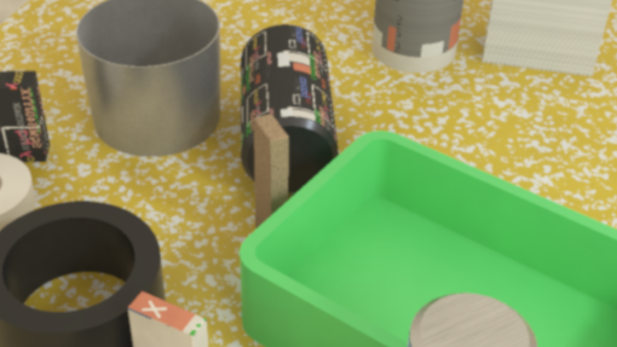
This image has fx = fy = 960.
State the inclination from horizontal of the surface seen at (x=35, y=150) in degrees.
90°.

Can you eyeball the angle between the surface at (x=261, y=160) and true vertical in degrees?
0°.

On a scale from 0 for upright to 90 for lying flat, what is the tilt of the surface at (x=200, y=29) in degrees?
1°.

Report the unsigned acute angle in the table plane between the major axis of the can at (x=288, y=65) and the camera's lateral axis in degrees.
87°.

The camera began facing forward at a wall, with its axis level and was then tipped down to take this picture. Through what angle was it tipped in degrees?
40°.

